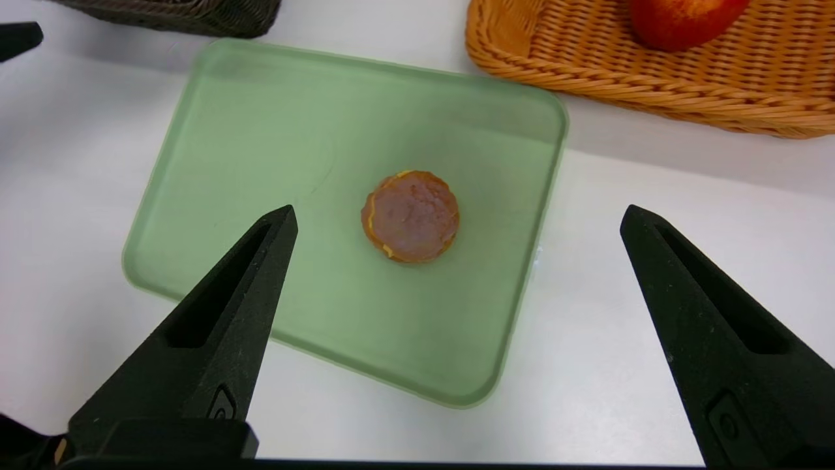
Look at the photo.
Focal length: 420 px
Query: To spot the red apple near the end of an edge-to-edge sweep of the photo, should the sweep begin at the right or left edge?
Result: Left
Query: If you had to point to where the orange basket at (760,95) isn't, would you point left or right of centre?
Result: Left
